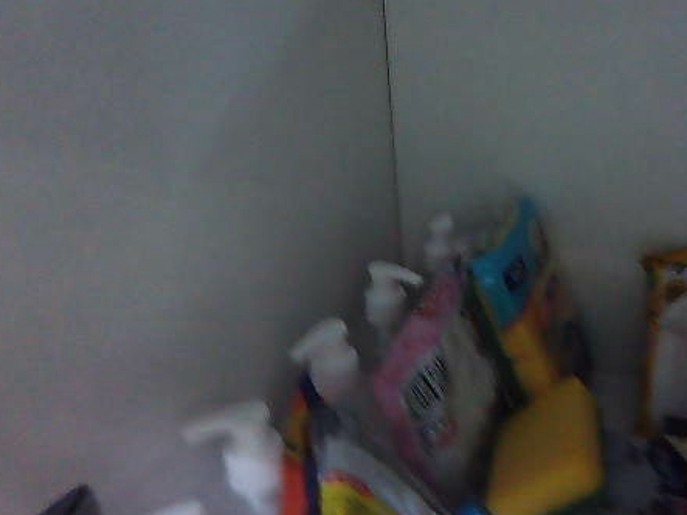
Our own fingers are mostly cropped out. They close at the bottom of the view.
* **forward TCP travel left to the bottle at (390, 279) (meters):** 0.339
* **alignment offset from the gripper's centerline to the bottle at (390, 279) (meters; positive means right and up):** [-0.028, -0.204]
